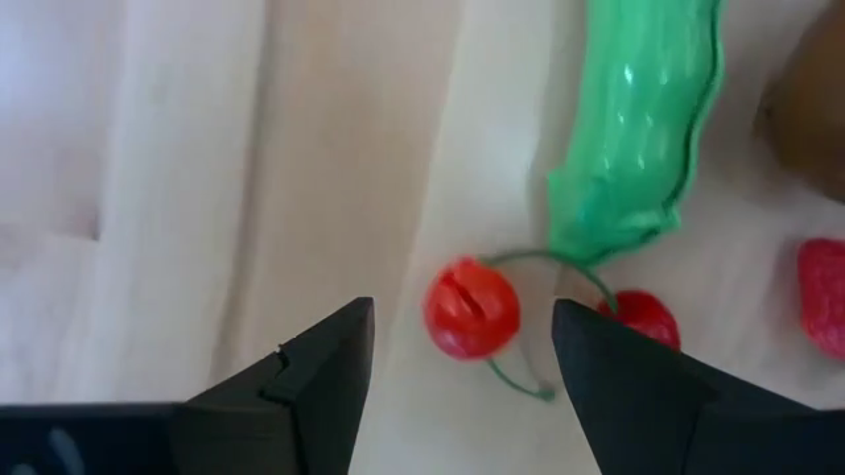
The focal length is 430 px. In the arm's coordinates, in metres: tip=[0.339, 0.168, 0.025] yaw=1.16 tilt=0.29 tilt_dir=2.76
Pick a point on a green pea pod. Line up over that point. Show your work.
Green pea pod: pixel (621, 182)
Where the gripper would land: (465, 316)
Error right in the picture ≈ 0.034 m
Error up in the picture ≈ 0.034 m
Picture right, in the arm's axes = (cos(yaw), sin(yaw)) = (cos(1.16), sin(1.16)) = (0.399, 0.917)
Picture up, in the arm's axes = (-sin(yaw), cos(yaw)) = (-0.917, 0.399)
Move = error right * picture right + error up * picture up = 0.034 * (0.399, 0.917) + 0.034 * (-0.917, 0.399) = (-0.018, 0.045) m
New position = tip + move = (0.339, 0.168) + (-0.018, 0.045) = (0.321, 0.213) m
Length of the move = sqrt((-0.018)^2 + 0.045^2) = 0.048 m
Lined up before the move (within 0.02 m)? 0.048 >= 0.02, so no
